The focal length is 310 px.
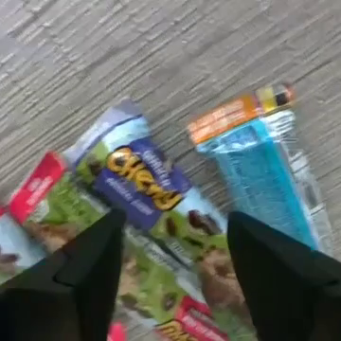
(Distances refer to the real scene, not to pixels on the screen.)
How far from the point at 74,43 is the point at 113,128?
3.9cm

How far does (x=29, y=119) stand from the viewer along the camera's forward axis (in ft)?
0.441

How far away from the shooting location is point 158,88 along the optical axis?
0.133m

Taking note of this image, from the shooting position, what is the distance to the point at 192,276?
136 millimetres

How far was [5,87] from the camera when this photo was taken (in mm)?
130

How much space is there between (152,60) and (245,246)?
85 millimetres

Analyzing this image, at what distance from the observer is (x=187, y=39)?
0.424 feet

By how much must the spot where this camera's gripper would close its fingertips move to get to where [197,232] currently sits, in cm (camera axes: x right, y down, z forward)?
(0.7, 0.6, 2.0)

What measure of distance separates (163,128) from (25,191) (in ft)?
0.232

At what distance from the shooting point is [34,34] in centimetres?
12.5

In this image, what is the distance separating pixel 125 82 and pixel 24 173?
0.064 metres

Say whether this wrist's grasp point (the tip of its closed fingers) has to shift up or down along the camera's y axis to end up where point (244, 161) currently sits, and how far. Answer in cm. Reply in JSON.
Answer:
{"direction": "up", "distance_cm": 2.4}

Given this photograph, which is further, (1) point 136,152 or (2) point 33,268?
(1) point 136,152

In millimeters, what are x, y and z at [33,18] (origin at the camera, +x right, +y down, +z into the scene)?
(-57, -63, 124)

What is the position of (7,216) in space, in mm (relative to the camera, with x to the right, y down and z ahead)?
(-77, 22, 141)

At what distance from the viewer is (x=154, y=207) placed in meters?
0.130

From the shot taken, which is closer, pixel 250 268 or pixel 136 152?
pixel 250 268

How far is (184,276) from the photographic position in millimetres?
137

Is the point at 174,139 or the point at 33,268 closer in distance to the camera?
the point at 33,268

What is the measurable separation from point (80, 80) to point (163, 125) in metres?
0.041

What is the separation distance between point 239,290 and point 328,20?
0.391 feet

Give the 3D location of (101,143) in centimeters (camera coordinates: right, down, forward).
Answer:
(-2.9, -1.1, 12.9)

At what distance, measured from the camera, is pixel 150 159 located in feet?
0.416

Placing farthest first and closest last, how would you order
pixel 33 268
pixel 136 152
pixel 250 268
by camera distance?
pixel 136 152
pixel 250 268
pixel 33 268

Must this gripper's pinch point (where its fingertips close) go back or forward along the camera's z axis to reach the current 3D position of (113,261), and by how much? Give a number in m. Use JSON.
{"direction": "back", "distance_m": 0.025}

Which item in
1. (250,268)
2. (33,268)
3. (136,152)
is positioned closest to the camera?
(33,268)

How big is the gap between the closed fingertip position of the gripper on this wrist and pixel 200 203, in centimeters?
2.2
